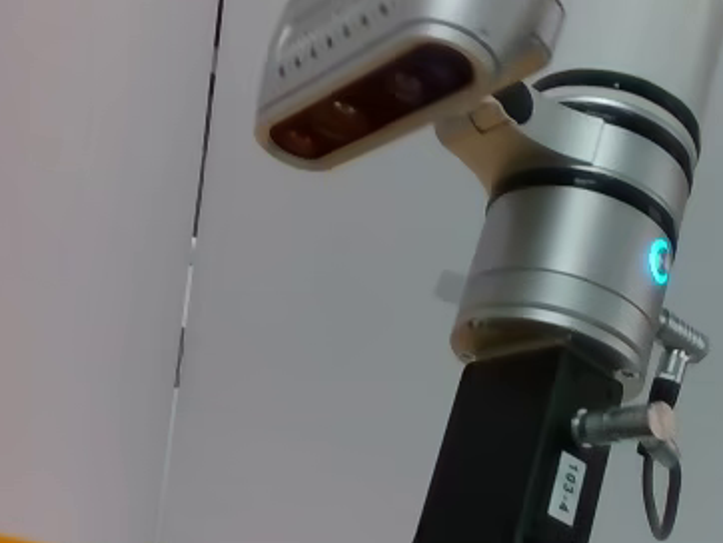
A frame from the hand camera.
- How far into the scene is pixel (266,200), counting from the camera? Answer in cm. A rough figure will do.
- 87 cm
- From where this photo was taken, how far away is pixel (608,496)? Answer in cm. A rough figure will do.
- 78 cm
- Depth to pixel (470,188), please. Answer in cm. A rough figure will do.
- 83 cm
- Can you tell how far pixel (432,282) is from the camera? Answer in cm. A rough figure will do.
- 83 cm
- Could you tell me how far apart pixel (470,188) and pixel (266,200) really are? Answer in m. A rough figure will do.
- 0.15 m
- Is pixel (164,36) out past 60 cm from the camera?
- yes
